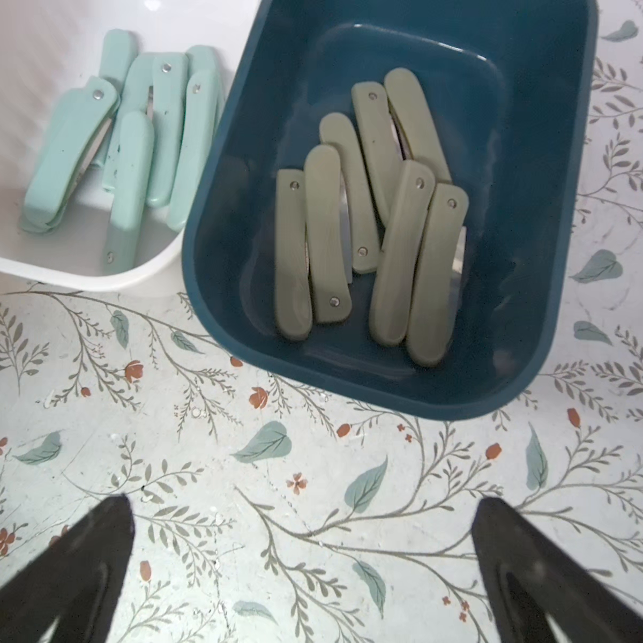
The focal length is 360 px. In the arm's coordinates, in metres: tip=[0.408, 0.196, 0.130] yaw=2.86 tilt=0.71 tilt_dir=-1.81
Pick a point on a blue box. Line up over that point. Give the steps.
Blue box: pixel (545, 279)
Going straight down, the gripper lands at: (313, 463)
Gap right in the picture ≈ 0.104 m
Gap up in the picture ≈ 0.080 m
Picture right, in the arm's axes = (cos(yaw), sin(yaw)) = (cos(2.86), sin(2.86)) = (-0.961, 0.278)
Picture up, in the arm's axes = (-sin(yaw), cos(yaw)) = (-0.278, -0.961)
Move = gap right × picture right + gap up × picture up = 0.104 × (-0.961, 0.278) + 0.080 × (-0.278, -0.961) = (-0.122, -0.048) m
Target = tip + move = (0.408, 0.196) + (-0.122, -0.048) = (0.286, 0.148) m
Distance to move = √((-0.122)² + (-0.048)²) = 0.131 m
Already lined up (within 0.02 m)? 0.131 ≥ 0.02, so no
